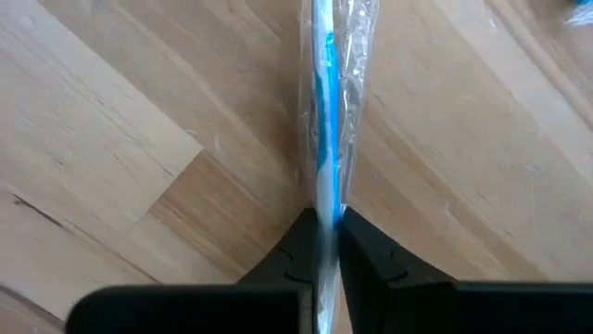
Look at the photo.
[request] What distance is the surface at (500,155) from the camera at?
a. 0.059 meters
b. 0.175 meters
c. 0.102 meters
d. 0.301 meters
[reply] c
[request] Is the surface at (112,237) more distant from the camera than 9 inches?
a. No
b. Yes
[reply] a
